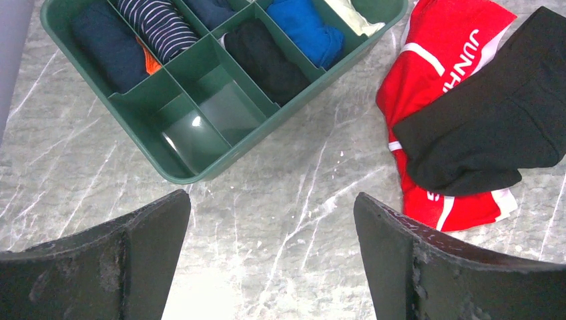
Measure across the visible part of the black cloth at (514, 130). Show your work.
Real span: about 13.6 cm
Opposite edges: (470, 76), (544, 167)
Span in the image = sqrt((544 - 470)^2 + (167 - 76)^2) = 117 px
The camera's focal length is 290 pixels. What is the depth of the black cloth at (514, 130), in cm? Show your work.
Distance = focal length * real span / span in the image = 290 * 13.6 / 117 = 33.7 cm
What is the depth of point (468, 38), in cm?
35.4
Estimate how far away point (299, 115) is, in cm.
35.8
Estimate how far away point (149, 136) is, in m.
0.304
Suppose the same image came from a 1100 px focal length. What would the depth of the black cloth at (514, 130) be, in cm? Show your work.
Distance = focal length * real span / span in the image = 1100 * 13.6 / 117 = 127.9 cm
